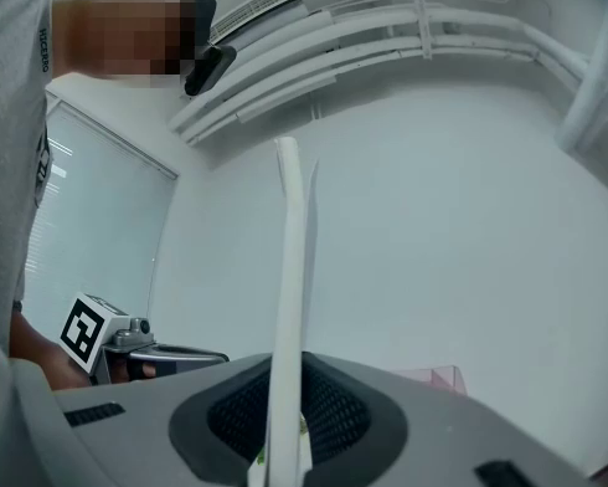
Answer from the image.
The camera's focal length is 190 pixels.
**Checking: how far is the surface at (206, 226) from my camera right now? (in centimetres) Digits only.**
127.7

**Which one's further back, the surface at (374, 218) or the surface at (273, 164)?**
surface at (273, 164)

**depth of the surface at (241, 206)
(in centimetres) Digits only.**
119.4

